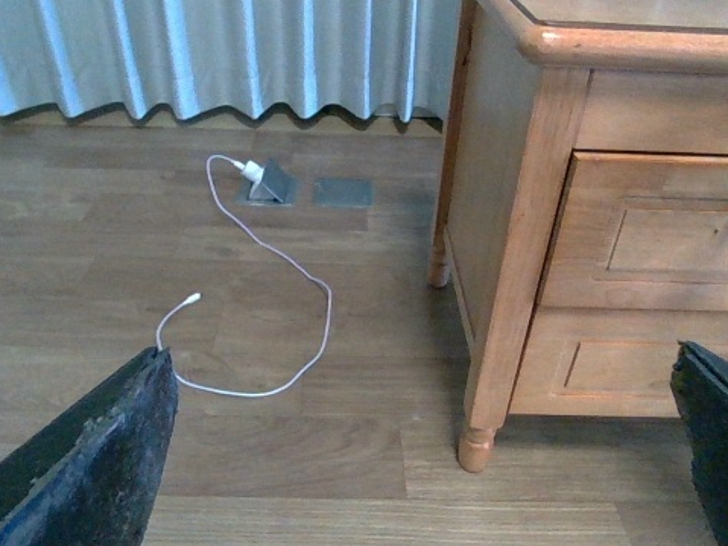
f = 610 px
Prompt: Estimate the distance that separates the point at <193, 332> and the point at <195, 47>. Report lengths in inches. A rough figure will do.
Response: 33 in

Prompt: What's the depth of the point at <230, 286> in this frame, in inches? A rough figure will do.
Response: 39 in

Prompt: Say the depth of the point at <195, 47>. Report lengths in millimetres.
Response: 1433 mm

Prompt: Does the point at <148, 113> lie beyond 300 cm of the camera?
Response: No

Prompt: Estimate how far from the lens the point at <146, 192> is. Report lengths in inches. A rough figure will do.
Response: 49 in

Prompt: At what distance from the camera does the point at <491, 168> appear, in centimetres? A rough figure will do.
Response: 58 cm

